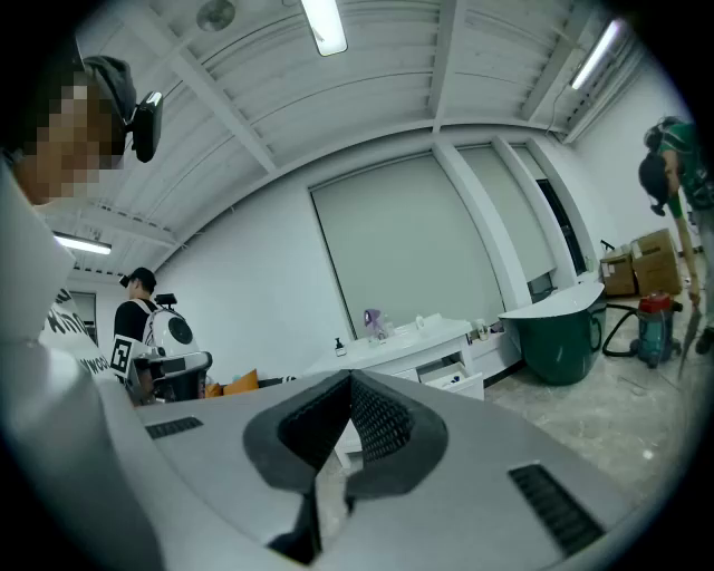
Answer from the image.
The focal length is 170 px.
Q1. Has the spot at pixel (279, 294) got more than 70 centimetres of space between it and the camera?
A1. Yes

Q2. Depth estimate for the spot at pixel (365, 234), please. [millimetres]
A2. 1606 millimetres

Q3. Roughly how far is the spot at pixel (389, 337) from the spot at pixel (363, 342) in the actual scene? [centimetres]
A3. 22.8 centimetres

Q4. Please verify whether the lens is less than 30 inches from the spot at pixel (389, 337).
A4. No

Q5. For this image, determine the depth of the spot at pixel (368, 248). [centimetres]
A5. 159.1 centimetres

